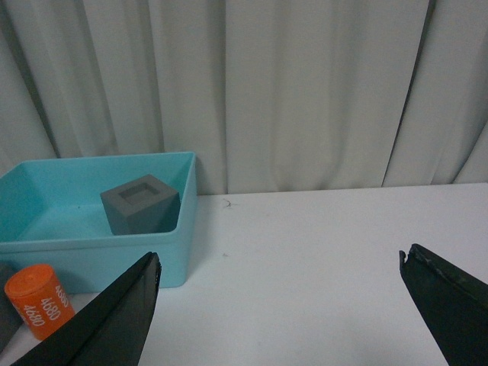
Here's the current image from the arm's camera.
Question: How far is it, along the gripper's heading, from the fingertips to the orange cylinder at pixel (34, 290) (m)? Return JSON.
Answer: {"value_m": 0.145}

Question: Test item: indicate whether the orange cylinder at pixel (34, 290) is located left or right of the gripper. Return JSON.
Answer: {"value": "left"}

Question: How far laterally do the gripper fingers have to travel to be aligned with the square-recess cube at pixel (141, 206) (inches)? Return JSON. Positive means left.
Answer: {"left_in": 6.3}

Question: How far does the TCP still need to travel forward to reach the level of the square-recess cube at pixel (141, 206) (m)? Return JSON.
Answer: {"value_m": 0.294}

